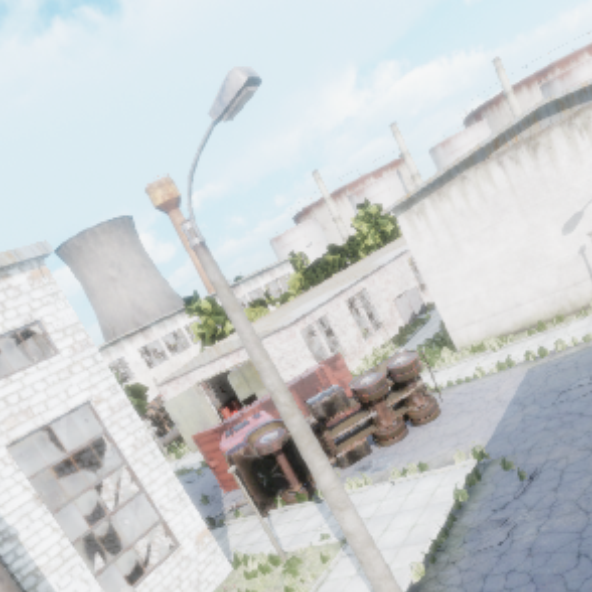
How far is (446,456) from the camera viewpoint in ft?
66.4

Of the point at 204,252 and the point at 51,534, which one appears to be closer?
the point at 204,252

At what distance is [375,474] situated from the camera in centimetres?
2192

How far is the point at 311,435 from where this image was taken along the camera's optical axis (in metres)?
11.7

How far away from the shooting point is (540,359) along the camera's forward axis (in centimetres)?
2514

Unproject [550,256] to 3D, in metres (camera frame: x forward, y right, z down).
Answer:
(29.17, 11.70, -1.66)

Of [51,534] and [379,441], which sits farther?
[379,441]

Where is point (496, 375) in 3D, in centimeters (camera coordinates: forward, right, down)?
(2605, 843, 337)

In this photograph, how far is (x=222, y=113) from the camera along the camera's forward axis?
34.5ft

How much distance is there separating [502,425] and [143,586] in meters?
12.1

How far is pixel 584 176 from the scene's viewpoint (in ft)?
90.8

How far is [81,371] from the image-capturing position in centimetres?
1909

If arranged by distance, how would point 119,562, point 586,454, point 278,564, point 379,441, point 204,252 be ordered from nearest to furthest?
point 204,252
point 586,454
point 278,564
point 119,562
point 379,441

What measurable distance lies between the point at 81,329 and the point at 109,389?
75.1 inches

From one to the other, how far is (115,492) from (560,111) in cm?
2291

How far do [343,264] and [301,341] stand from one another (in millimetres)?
42454

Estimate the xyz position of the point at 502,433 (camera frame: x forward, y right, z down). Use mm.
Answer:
(19641, 6656, 4434)

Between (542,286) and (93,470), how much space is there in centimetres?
2094

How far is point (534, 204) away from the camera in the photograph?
29.0 meters

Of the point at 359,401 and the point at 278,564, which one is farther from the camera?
the point at 359,401

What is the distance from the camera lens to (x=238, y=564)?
19.9 m

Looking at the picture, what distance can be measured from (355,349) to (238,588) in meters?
27.2

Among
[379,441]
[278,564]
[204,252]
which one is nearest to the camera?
[204,252]
